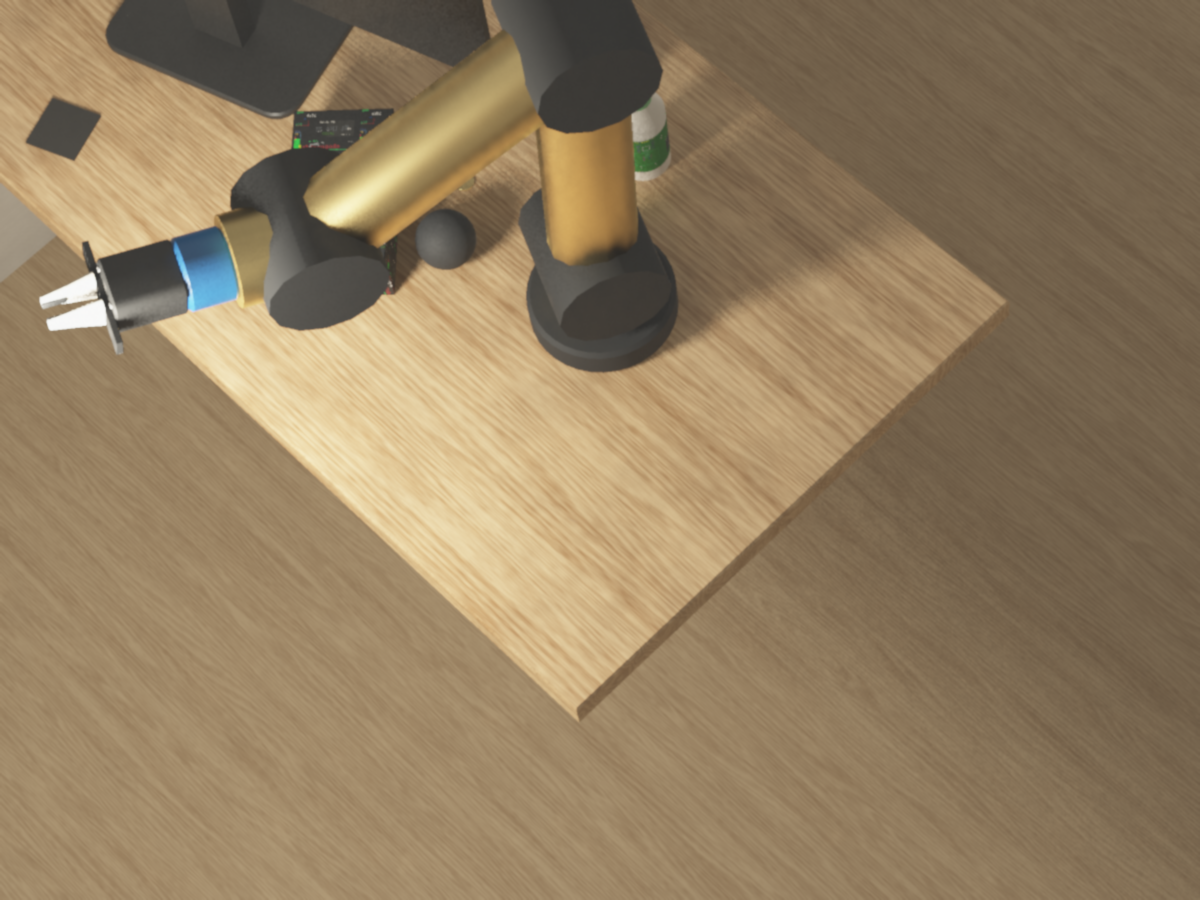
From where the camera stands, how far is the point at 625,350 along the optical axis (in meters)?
2.799

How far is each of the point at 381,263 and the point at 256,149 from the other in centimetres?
45.7

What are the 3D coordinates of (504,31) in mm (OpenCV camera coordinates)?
(-76, -333, 2469)

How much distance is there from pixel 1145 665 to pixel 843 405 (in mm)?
830

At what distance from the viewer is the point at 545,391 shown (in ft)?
9.269

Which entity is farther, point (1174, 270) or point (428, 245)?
point (1174, 270)

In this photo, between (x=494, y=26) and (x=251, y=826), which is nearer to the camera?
(x=494, y=26)

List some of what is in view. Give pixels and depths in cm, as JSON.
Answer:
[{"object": "tile", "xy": [63, 129], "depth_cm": 299.4}]

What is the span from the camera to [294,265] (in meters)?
2.529

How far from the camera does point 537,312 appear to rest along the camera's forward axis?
9.259ft

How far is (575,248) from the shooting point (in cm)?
268.7

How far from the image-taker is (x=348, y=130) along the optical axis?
9.494 ft

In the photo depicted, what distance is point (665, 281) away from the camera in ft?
8.979

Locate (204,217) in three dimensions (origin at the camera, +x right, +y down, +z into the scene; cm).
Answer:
(-37.4, -22.0, 293.9)

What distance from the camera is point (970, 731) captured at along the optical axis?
3453mm

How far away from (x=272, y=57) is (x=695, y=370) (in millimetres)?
538

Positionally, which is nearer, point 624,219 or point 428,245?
point 624,219

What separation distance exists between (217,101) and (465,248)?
0.321m
